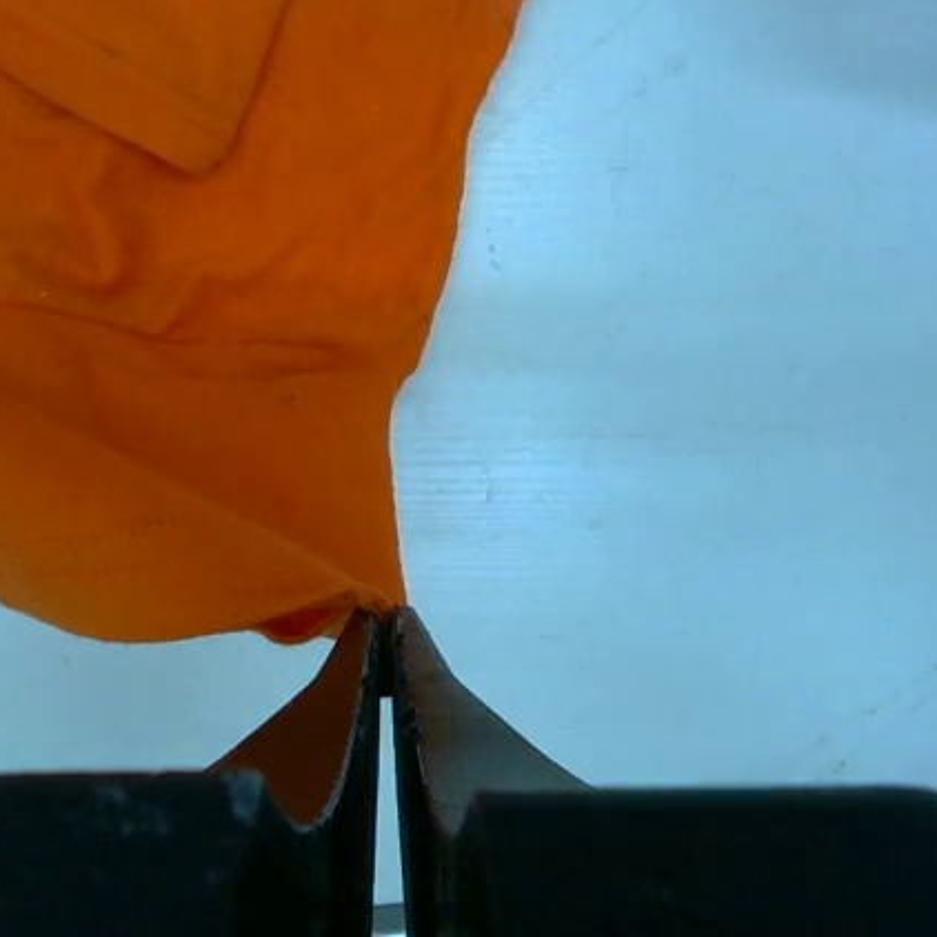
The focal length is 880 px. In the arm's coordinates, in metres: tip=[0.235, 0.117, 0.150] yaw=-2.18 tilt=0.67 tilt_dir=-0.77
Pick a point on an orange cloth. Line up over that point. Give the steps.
Orange cloth: at (61, 249)
Going straight down, the gripper lands at: (345, 484)
Error right in the picture ≈ -0.079 m
Error up in the picture ≈ 0.068 m
Picture right, in the arm's axes = (cos(yaw), sin(yaw)) = (cos(-2.18), sin(-2.18)) = (-0.572, -0.820)
Picture up, in the arm's axes = (-sin(yaw), cos(yaw)) = (0.820, -0.572)
Move = error right × picture right + error up × picture up = -0.079 × (-0.572, -0.820) + 0.068 × (0.820, -0.572) = (0.101, 0.026) m
Target = tip + move = (0.235, 0.117) + (0.101, 0.026) = (0.336, 0.143) m
Length of the move = √(0.101² + 0.026²) = 0.104 m
Lined up to begin with (within 0.02 m)? 0.104 ≥ 0.02, so no
